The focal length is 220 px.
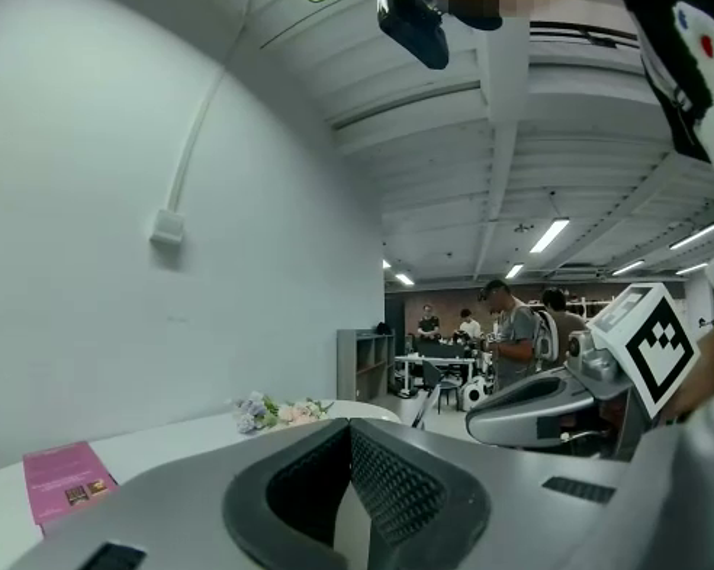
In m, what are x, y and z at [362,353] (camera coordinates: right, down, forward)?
(0.035, 0.449, 1.386)

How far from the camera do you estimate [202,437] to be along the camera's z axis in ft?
1.271

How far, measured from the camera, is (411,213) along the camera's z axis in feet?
9.138

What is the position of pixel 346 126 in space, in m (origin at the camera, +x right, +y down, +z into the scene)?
(-0.073, -1.184, 1.477)

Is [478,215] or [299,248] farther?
[478,215]

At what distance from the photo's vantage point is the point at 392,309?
227.5 centimetres

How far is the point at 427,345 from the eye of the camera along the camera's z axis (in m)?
3.630

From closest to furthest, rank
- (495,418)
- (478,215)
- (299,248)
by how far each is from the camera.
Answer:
(495,418), (299,248), (478,215)

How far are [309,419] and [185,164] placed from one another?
33.14 inches

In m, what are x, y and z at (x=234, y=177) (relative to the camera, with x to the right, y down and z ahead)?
(-0.440, -0.405, 0.710)

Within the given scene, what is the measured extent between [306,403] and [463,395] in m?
3.137

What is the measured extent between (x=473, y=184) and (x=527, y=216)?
112.5 centimetres

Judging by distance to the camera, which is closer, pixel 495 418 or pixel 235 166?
pixel 495 418

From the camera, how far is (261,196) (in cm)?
83.3

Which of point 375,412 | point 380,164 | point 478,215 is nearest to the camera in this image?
point 375,412

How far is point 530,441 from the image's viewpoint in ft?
0.374

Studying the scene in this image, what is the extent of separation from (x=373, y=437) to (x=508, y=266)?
5326mm

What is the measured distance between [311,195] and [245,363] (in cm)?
90.9

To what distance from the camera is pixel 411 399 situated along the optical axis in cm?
159.8

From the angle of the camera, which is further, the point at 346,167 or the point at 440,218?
the point at 440,218

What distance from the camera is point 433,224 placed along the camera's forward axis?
2990 millimetres

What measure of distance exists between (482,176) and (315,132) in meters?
1.695

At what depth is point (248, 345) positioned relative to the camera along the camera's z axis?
0.708 m
